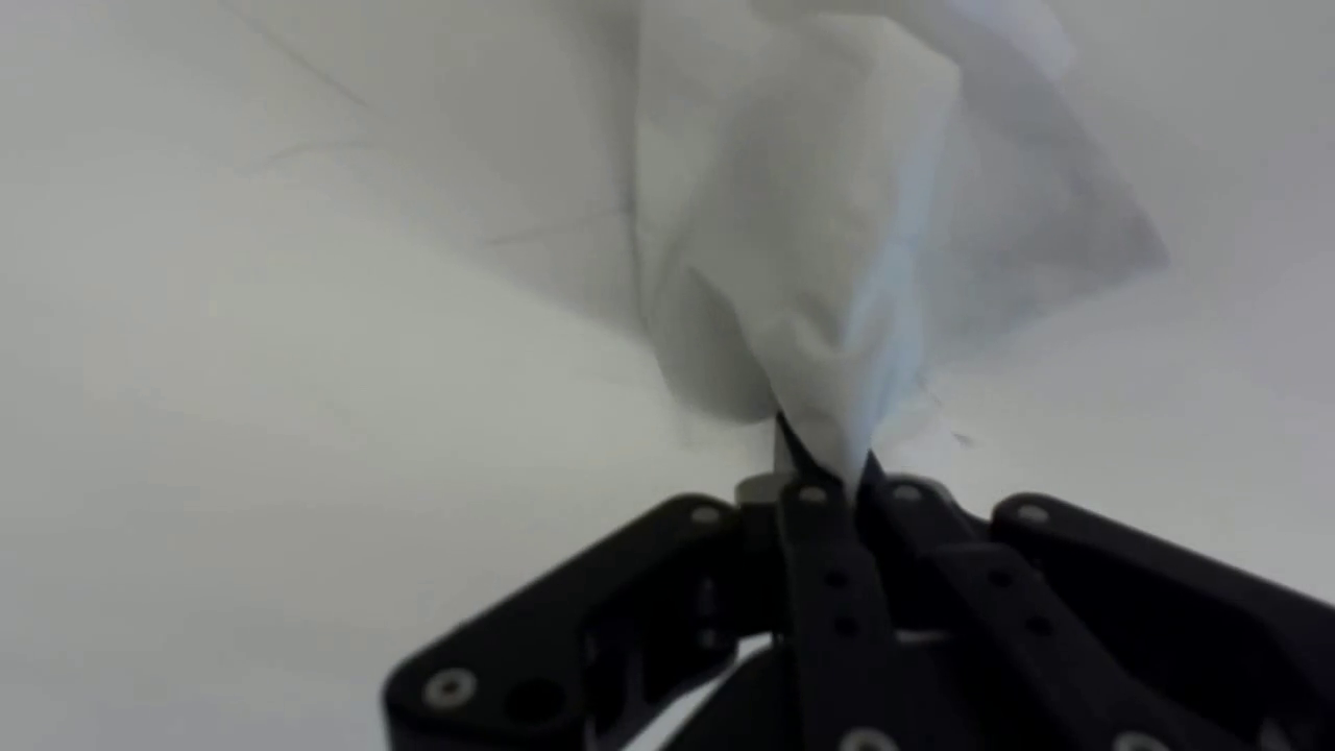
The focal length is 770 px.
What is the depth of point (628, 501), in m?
0.188
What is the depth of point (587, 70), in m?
0.149
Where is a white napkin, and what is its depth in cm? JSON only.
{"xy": [882, 201], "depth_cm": 14.2}
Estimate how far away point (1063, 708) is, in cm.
7.4
